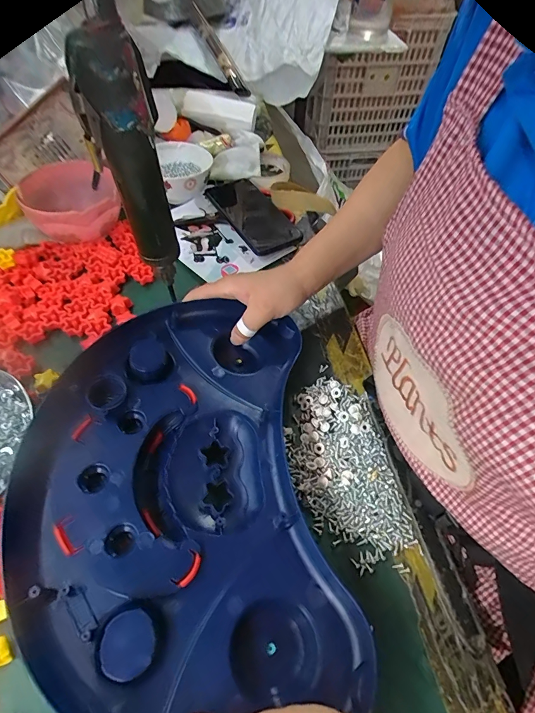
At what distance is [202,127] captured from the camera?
678 millimetres

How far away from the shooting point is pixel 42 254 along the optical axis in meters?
0.453

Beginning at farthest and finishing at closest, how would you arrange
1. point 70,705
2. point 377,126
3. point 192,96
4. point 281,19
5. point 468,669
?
1. point 377,126
2. point 281,19
3. point 192,96
4. point 468,669
5. point 70,705

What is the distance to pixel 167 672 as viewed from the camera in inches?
8.80

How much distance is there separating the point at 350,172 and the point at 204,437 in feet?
4.485

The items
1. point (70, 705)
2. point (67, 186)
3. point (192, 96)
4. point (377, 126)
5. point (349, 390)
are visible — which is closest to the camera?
point (70, 705)

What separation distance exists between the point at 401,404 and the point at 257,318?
0.504ft

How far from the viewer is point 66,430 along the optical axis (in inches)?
11.40

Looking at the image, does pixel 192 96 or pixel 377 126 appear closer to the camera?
pixel 192 96

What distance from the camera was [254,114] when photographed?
0.724m

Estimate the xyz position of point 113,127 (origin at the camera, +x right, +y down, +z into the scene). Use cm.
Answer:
(-11.2, -16.7, 27.5)

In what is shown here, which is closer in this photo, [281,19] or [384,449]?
[384,449]

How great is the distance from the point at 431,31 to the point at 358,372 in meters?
1.317

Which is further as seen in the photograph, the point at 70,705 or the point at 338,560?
the point at 338,560

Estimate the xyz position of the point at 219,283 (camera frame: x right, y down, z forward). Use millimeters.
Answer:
(-47, -72, 370)

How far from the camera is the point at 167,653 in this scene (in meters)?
0.229

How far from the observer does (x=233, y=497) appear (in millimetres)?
295

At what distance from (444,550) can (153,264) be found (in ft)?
1.198

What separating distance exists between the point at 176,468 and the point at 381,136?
4.753 feet

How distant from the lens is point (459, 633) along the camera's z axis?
0.268 m

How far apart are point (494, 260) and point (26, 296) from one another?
0.441 metres

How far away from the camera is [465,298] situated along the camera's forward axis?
193mm

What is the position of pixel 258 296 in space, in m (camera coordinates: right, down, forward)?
(-0.008, -0.058, 0.360)
